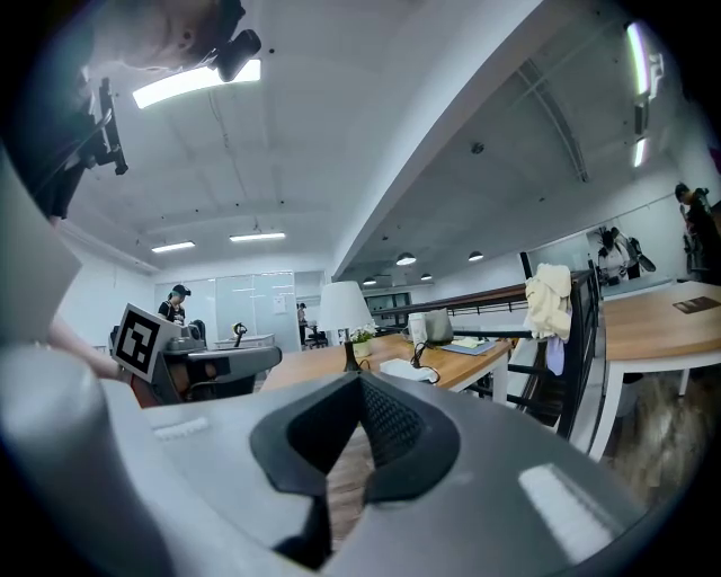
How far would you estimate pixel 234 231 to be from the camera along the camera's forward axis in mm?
3891

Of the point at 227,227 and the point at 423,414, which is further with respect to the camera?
the point at 227,227

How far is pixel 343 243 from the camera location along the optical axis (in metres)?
3.392

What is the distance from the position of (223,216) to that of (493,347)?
512.1cm

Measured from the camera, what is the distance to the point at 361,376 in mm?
101

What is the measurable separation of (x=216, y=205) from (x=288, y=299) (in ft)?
9.452

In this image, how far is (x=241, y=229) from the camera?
12.762 feet

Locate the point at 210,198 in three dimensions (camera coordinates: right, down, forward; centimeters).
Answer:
(-317.6, -189.2, 267.7)

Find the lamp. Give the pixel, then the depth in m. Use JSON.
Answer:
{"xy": [340, 308], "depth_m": 0.567}

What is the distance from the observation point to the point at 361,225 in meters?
2.328

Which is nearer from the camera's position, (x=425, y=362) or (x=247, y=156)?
(x=425, y=362)

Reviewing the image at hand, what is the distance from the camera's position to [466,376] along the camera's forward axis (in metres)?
0.453

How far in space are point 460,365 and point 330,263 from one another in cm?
456.0

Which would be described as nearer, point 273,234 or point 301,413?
point 301,413

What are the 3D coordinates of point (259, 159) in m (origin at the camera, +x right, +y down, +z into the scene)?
(-1.701, -2.186, 2.244)

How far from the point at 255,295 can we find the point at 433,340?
4.516 meters

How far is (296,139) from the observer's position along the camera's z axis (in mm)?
2050

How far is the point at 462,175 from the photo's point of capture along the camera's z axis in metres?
2.516
